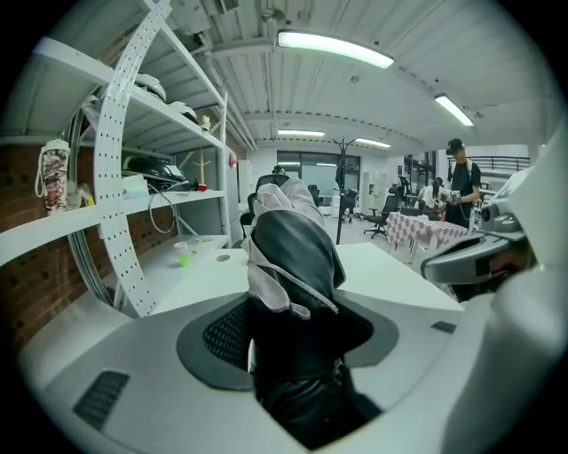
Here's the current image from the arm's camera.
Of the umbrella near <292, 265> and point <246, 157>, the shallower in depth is the umbrella near <292, 265>.
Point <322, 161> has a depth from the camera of 15 feet.
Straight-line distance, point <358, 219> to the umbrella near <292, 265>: 17 feet.
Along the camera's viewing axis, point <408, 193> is 14 feet out.
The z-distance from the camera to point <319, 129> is 11 feet.
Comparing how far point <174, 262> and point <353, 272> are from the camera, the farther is point <174, 262>.
